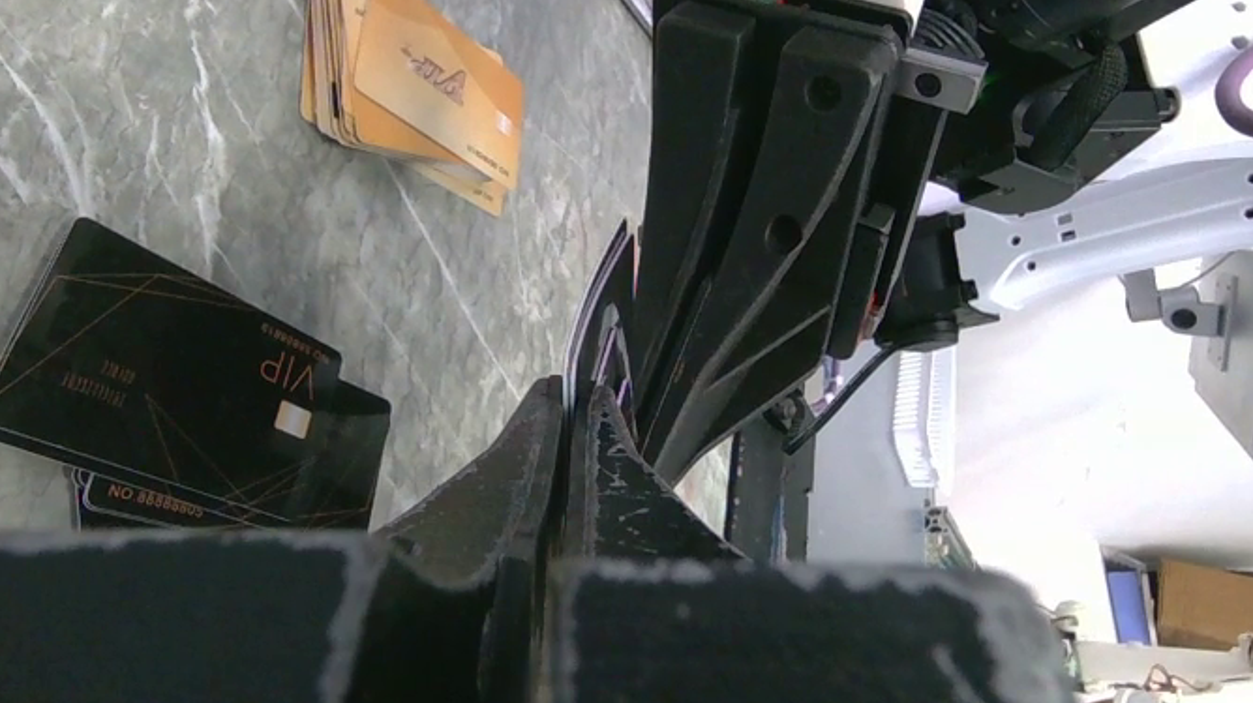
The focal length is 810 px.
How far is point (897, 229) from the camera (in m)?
0.217
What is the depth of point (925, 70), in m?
0.181
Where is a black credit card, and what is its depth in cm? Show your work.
Location: (162, 385)
Endpoints: (24, 321), (370, 501)
Apparent size = √((370 − 24)² + (501 − 321)²) = 390 px
Real size ≈ 10.8 cm
Distance = focal length × real size / apparent size = 810 × 10.8 / 390 = 22.4 cm
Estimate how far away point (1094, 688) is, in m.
1.027
